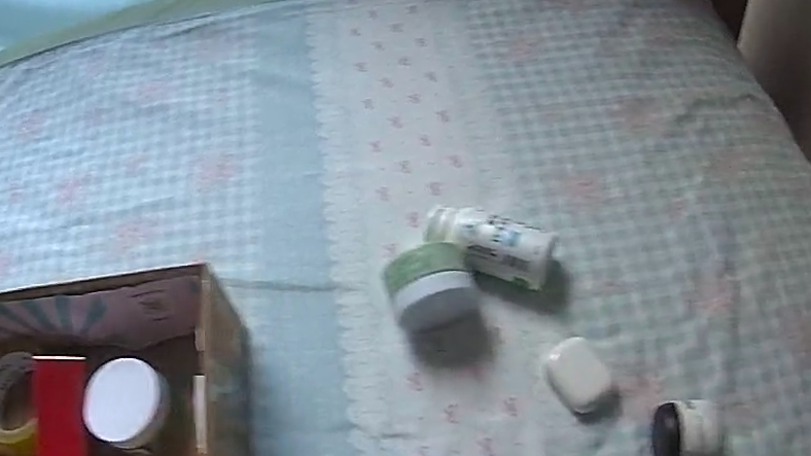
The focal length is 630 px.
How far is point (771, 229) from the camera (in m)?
0.523
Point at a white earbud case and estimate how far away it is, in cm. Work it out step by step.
Pixel: (577, 378)
Edges: (556, 346), (600, 405)
Span in pixels = sqrt((600 - 556)^2 + (405 - 346)^2) = 74 px
Physical span: about 5.6 cm
Depth = focal length * physical span / span in pixels = 630 * 5.6 / 74 = 47.7 cm
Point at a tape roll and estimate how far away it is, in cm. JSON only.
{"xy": [1, 404], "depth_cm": 49.5}
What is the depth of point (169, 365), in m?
0.506
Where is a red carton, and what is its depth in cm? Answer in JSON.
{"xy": [60, 429], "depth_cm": 42.7}
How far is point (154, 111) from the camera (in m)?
0.652
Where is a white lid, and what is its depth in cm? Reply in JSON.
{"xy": [125, 400], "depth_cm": 44.0}
